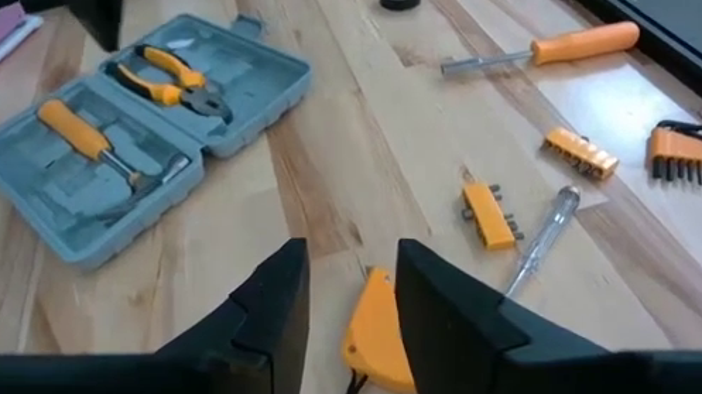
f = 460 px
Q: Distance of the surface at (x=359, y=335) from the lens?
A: 10.0 inches.
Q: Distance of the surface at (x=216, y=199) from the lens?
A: 13.7 inches.
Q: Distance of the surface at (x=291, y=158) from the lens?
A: 14.5 inches.
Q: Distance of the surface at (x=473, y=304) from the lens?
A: 2.9 inches.
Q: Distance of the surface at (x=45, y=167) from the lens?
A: 14.4 inches.
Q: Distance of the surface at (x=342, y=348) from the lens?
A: 10.0 inches.
